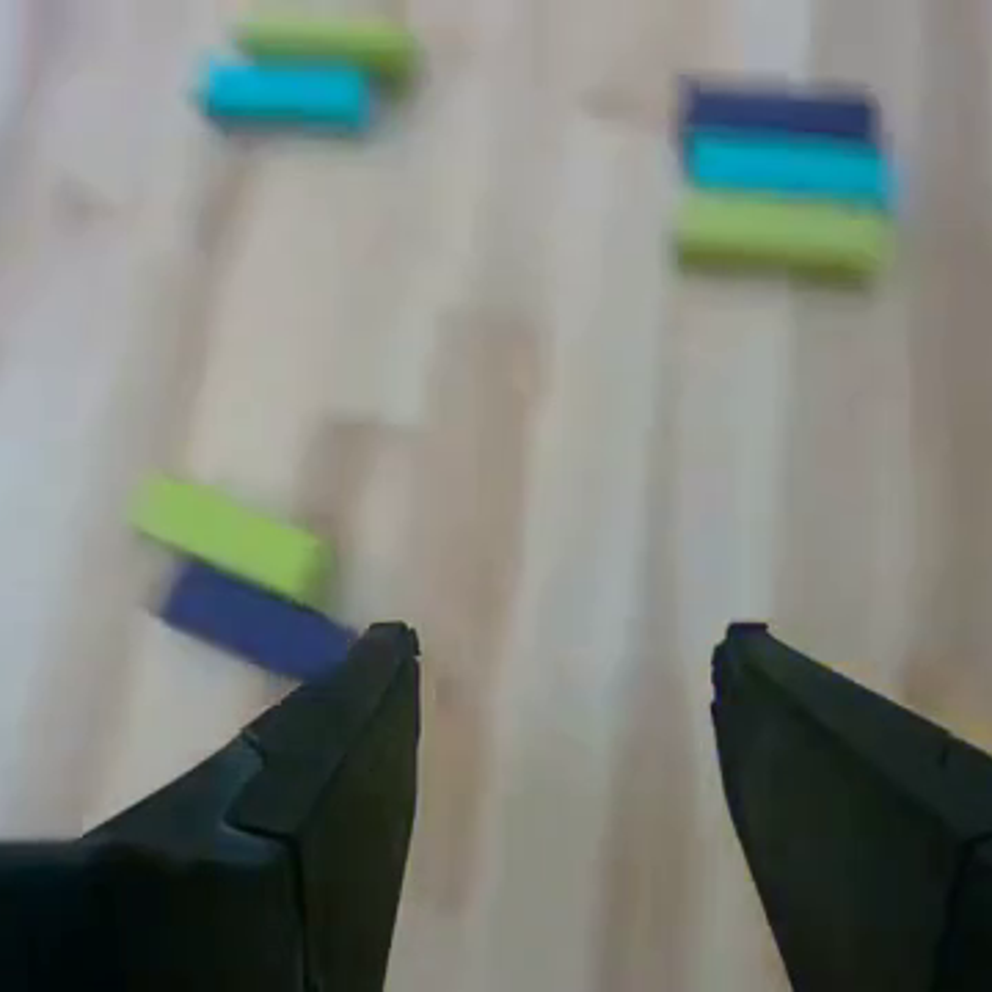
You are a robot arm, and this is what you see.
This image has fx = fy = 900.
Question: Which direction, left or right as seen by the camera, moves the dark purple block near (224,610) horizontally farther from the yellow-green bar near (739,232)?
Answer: left

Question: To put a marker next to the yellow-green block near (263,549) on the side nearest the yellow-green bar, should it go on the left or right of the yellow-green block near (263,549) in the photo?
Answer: right

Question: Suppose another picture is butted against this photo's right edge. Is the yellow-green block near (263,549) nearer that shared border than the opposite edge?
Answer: no

